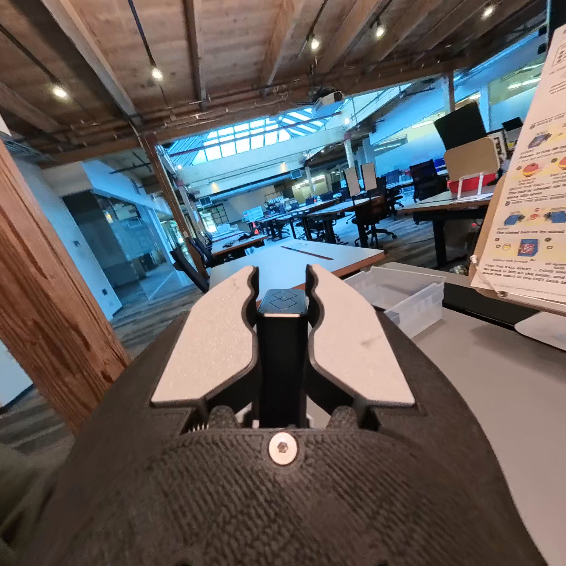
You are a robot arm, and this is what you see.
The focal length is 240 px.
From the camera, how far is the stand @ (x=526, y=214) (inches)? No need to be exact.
Somewhere near 15 in.
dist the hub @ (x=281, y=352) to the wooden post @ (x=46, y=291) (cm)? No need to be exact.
Roughly 83 cm in a straight line.
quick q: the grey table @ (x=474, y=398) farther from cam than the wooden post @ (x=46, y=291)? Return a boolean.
False
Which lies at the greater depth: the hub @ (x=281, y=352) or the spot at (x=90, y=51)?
the spot at (x=90, y=51)
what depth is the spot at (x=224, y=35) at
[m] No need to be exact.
It's about 3.35 m away.
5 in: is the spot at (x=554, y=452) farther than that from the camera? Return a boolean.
True
